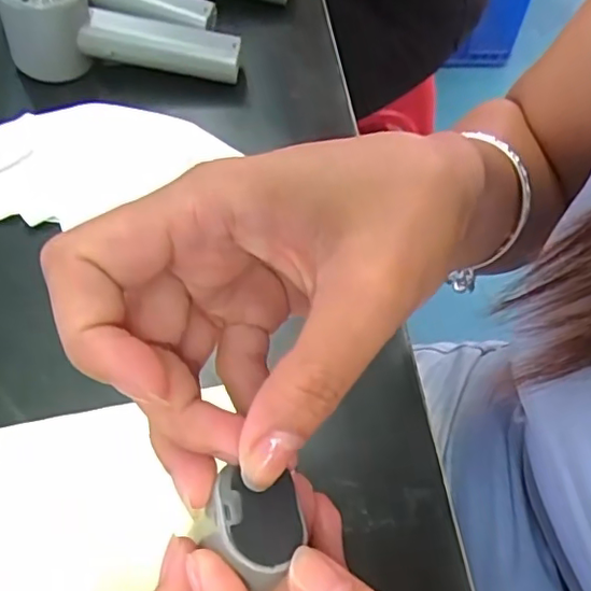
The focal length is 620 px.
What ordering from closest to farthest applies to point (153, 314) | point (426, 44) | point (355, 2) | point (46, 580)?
point (153, 314) < point (46, 580) < point (355, 2) < point (426, 44)

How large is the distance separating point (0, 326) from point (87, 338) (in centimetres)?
24.1

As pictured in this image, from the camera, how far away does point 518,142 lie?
33.8 cm

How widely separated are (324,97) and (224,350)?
0.32m

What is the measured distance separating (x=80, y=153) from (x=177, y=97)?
0.08m

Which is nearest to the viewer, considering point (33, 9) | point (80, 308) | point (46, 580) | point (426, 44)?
point (80, 308)

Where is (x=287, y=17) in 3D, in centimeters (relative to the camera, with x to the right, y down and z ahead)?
(-0.6, -21.3, 50.5)

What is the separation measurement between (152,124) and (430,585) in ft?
1.08

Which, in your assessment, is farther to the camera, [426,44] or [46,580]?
[426,44]

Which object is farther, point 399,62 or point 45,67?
point 399,62

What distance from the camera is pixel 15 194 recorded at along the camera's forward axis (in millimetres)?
389

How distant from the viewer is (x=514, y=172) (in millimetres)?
285

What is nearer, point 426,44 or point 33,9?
point 33,9

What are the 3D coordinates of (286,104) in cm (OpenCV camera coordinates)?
(-0.6, -13.3, 45.5)

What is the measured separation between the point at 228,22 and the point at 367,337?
1.309 ft

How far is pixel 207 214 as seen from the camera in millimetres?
148

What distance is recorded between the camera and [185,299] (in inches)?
6.64

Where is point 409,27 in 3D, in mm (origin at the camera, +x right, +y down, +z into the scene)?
(141, -328, 804)

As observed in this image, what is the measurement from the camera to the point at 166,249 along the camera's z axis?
0.15m

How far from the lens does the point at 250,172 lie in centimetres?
15.3

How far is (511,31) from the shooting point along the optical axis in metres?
1.53

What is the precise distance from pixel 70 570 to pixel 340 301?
225 mm

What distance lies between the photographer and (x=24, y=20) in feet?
1.34
